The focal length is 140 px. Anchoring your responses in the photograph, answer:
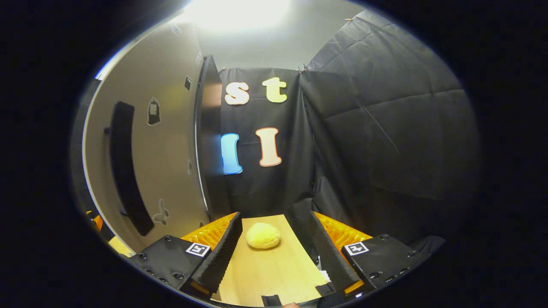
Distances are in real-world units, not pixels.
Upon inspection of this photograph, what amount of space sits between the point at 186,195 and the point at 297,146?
2.900 feet

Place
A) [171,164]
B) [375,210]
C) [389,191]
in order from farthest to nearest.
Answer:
[375,210]
[389,191]
[171,164]

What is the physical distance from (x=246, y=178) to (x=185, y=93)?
2.463 ft

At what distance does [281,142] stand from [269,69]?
0.78 m

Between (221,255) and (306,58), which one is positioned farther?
(306,58)

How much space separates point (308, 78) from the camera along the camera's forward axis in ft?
2.99

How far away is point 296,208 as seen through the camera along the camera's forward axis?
985 millimetres

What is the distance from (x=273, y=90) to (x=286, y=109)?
21.0 centimetres

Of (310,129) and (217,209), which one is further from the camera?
(310,129)

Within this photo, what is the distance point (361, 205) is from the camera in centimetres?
54.7

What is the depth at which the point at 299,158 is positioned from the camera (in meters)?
1.03

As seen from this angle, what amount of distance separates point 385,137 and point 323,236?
0.50m

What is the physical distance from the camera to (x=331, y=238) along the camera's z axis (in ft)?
0.28

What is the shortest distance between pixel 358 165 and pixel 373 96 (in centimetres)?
36.2

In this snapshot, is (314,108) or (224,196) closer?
(224,196)

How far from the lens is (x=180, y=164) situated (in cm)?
25.0

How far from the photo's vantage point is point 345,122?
1.980 ft

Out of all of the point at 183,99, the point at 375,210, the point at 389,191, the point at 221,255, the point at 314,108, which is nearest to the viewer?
the point at 221,255

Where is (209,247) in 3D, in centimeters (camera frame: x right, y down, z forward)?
(-4.4, 6.9, 6.5)

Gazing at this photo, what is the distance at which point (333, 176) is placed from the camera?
80.7 cm

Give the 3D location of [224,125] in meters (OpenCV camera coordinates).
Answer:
(-0.346, -0.242, 0.869)

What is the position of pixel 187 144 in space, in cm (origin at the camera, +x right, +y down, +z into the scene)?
(-21.4, -3.6, 28.6)

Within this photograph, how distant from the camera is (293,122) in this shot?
1.05 m
